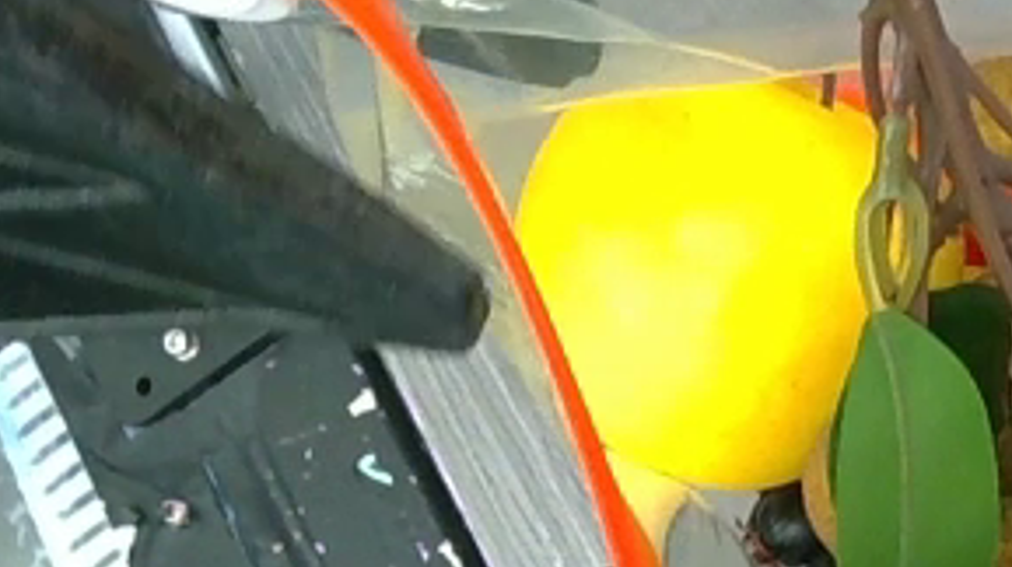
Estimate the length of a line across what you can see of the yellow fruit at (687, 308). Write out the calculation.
Real size ≈ 6.0 cm
Endpoints: (676, 478), (701, 94)
Size in the image = sqrt((701 - 676)^2 + (478 - 94)^2) = 385 px
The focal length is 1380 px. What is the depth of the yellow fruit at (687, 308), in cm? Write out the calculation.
Distance from the camera = focal length * real size / size in the image = 1380 * 6.0 / 385 = 21.5 cm
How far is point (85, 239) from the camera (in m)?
0.150
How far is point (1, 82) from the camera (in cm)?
12.1
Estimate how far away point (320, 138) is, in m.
0.433
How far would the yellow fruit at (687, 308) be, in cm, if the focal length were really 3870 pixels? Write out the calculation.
Distance from the camera = focal length * real size / size in the image = 3870 * 6.0 / 385 = 60.3 cm
